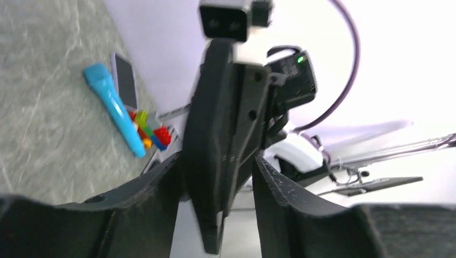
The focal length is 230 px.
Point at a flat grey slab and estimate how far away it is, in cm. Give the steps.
Pixel: (125, 80)
Endpoints: (119, 54), (129, 109)
Size in the image = sqrt((129 - 119)^2 + (109 - 54)^2) = 56 px
True size ≈ 15.4 cm
Depth = focal length * true size / size in the image = 230 * 15.4 / 56 = 63.2 cm
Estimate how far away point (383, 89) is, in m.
0.798
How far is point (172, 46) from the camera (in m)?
0.701
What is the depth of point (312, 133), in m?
0.869
